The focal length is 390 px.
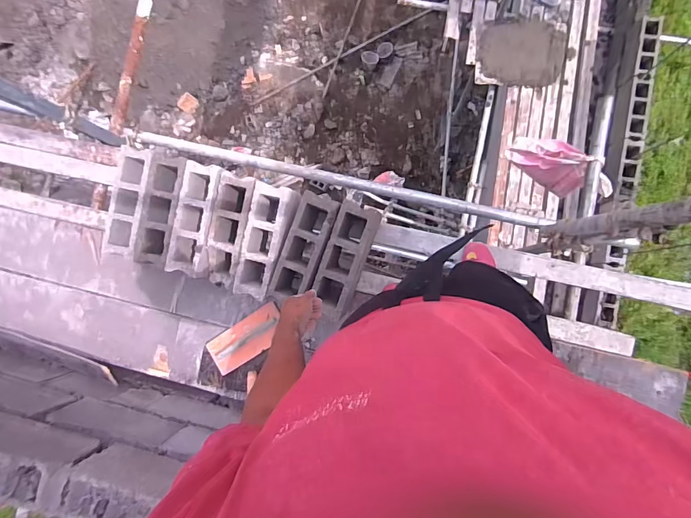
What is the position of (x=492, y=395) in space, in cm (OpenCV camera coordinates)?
(10.2, 9.5, 27.2)

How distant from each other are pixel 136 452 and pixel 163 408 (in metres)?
0.374

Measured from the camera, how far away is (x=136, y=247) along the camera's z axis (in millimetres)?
1456

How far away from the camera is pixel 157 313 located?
168.3 cm

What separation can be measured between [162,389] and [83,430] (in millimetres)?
489

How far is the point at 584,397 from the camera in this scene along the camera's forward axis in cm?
27.1

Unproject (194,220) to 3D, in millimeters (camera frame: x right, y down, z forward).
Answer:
(-568, -147, 1477)

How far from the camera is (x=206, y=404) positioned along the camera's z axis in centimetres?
172.2

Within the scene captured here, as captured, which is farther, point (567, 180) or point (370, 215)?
point (567, 180)

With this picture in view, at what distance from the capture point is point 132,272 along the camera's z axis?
1.700 metres

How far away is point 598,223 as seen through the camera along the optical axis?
105.8 centimetres

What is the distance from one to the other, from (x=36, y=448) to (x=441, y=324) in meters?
1.339

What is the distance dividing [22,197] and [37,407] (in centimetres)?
96.5

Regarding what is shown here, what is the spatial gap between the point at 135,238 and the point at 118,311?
0.454 metres

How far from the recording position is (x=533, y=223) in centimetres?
156.5

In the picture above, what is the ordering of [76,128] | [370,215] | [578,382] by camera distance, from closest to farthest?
[578,382] < [370,215] < [76,128]

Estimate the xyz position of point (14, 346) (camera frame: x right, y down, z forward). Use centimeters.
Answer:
(-162.9, 43.2, 193.0)

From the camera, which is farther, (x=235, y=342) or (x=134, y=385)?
(x=134, y=385)

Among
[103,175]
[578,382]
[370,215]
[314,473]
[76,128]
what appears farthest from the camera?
[103,175]

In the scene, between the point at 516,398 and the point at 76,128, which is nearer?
the point at 516,398

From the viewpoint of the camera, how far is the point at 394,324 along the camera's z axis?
0.452 metres

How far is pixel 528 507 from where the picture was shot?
20.4 centimetres

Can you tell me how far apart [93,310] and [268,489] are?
1831 millimetres
